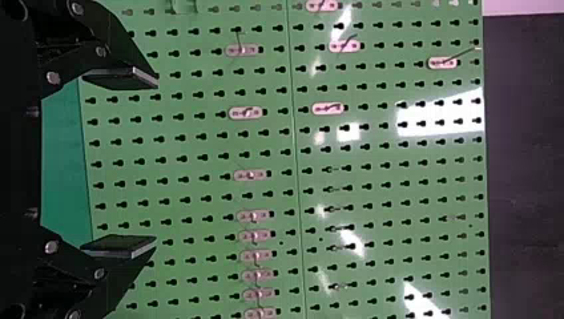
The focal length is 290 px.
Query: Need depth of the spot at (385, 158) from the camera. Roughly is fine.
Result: Estimated at 33 in.
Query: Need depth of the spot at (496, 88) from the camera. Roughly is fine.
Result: Estimated at 74 in.
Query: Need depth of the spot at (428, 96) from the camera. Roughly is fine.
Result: Estimated at 33 in.
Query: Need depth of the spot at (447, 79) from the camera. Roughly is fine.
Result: Estimated at 33 in.
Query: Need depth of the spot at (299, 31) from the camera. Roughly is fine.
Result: Estimated at 32 in.
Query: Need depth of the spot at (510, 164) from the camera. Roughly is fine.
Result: Estimated at 76 in.
